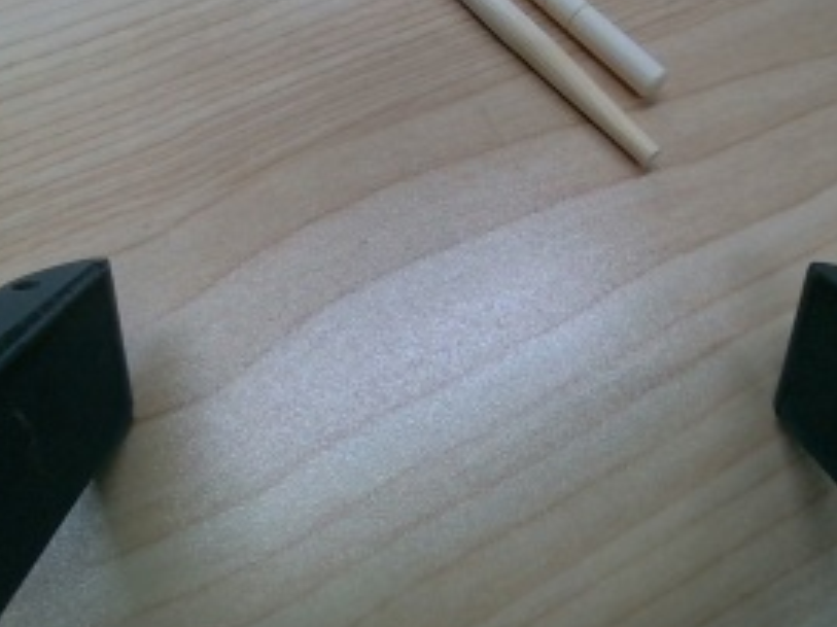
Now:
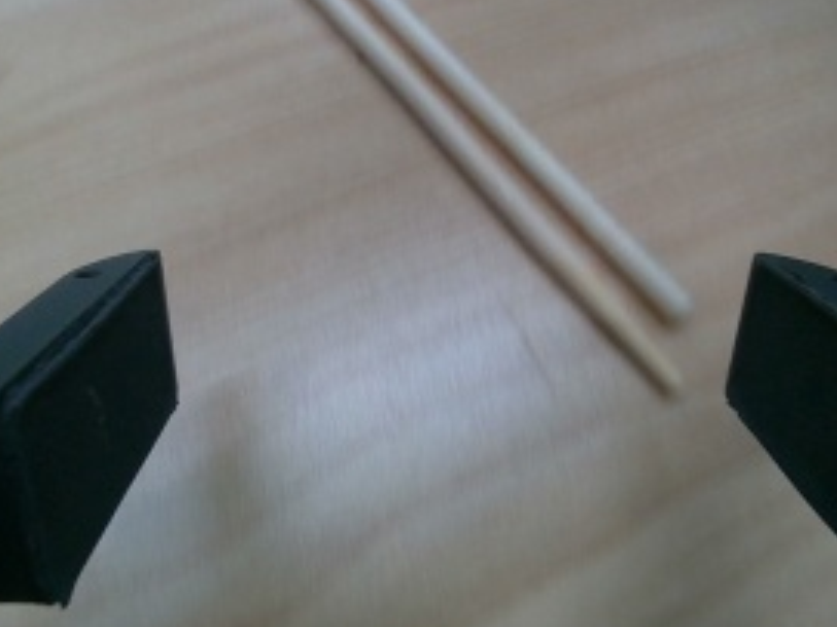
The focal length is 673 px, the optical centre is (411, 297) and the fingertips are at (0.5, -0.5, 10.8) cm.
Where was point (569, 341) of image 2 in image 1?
[536, 120]
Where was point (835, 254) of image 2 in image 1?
[820, 34]
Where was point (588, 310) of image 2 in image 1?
[557, 89]
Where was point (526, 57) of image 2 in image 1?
out of view
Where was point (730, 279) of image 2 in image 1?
[708, 57]
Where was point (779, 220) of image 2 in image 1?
[760, 2]
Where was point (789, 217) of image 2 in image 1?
out of view
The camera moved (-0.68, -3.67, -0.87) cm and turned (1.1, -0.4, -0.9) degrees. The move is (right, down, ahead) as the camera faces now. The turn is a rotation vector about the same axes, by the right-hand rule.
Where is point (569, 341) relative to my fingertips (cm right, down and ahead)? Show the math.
In image 1: (536, 120)
Lens distortion: small
With the camera's turn undone = (536, 120) rotated by (-1.1, 0.4, 0.9) degrees = (543, 136)
Disparity in y = 136 - 341 = -205 px
Pixels from centre = 136 - 297 = -161 px
Depth = (focal length * move down - pixels from centre * move ahead) / disparity = (673 * (-3.67) - (-161) * (-0.87)) / (-205) = (-2469.91 - 140.07) / (-205) = -2609.98 / (-205) = 12.7 cm
Right of the camera = (x - centre x) * depth / focal length = (569 - 411) * 12.7 / 673 = 3.0 cm
Down from the camera = (y - centre y) * depth / focal length = (341 - 297) * 12.7 / 673 = 0.8 cm
Offset = (right, down, depth) - fingertips = (3.0, 0.8, 12.7) - (0.5, -0.5, 10.8) = (2.5, 1.3, 1.9) cm
Between the fingers? no
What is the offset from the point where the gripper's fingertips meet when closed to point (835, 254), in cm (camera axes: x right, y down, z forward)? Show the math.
In image 1: (820, 34)
Lens distortion: small
With the camera's turn undone = (820, 34) rotated by (-1.1, 0.4, 0.9) degrees = (827, 54)
Disparity in y = 54 - 254 = -200 px
Pixels from centre = 54 - 297 = -243 px
Depth = (focal length * move down - pixels from centre * move ahead) / disparity = (673 * (-3.67) - (-243) * (-0.87)) / (-200) = (-2469.91 - 211.41) / (-200) = -2681.32 / (-200) = 13.4 cm
Right of the camera = (x - centre x) * depth / focal length = (835 - 411) * 13.4 / 673 = 8.4 cm
Down from the camera = (y - centre y) * depth / focal length = (254 - 297) * 13.4 / 673 = -0.9 cm
Offset = (right, down, depth) - fingertips = (8.4, -0.9, 13.4) - (0.5, -0.5, 10.8) = (7.9, -0.4, 2.6) cm
Between the fingers? no
